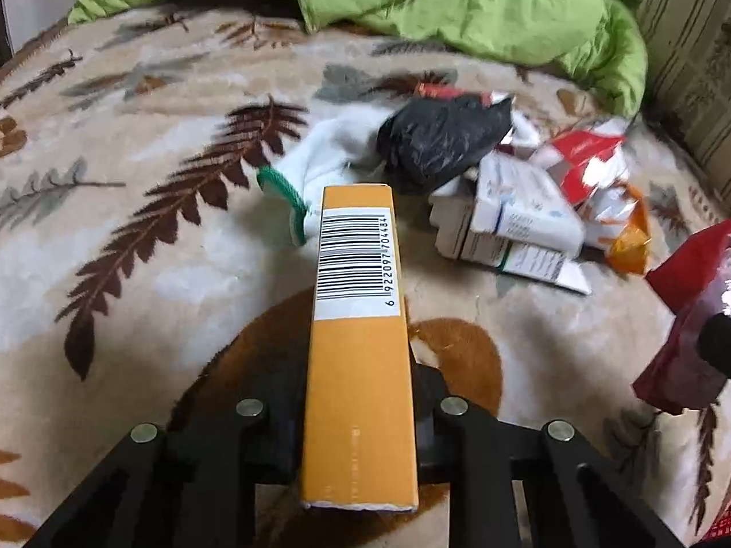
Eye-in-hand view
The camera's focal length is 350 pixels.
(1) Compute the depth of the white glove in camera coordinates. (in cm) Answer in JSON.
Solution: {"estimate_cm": 16.7}
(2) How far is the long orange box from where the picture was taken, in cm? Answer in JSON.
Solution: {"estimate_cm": 9.0}
